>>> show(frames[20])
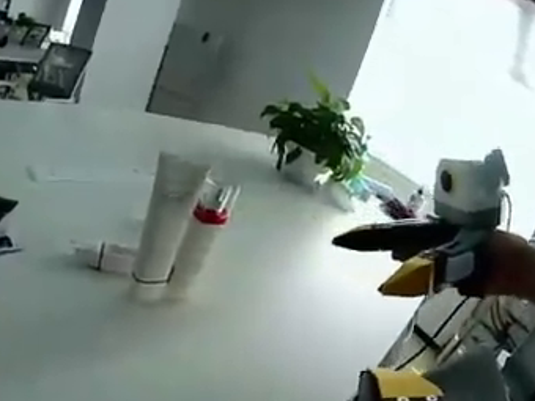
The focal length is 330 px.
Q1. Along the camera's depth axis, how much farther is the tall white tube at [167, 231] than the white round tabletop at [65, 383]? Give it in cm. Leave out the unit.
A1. 11.4

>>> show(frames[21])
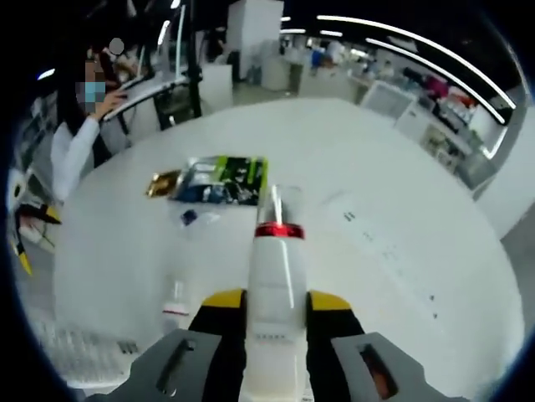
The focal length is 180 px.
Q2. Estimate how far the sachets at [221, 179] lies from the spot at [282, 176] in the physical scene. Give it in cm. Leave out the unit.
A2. 10.4

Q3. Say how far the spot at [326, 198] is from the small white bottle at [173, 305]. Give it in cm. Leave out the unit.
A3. 25.8

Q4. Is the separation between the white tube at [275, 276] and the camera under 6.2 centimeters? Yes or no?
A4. No

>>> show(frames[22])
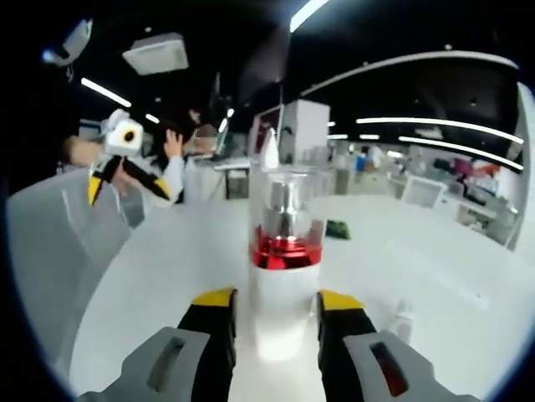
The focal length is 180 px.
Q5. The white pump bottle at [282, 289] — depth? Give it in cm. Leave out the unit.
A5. 8.4

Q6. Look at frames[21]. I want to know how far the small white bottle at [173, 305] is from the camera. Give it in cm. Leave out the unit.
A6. 13.9

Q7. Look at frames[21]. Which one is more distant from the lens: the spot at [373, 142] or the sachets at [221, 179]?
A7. spot at [373, 142]

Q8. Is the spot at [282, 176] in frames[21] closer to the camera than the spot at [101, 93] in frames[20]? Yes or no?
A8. Yes

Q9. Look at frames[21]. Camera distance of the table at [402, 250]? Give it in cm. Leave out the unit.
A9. 22.6

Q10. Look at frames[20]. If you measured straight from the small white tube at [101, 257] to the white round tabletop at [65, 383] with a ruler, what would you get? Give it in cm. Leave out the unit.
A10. 18.0

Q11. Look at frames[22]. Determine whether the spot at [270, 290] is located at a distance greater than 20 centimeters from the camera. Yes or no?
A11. No

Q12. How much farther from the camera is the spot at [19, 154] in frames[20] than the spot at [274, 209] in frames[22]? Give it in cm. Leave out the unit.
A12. 45.3

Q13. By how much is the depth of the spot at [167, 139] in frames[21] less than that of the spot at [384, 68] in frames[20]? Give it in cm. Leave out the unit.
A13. 209.6

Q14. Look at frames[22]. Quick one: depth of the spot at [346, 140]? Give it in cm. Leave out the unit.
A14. 452.3

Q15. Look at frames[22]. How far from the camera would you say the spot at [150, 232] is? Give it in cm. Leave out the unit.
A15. 33.9

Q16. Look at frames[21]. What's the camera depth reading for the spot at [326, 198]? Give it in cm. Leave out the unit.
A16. 27.9

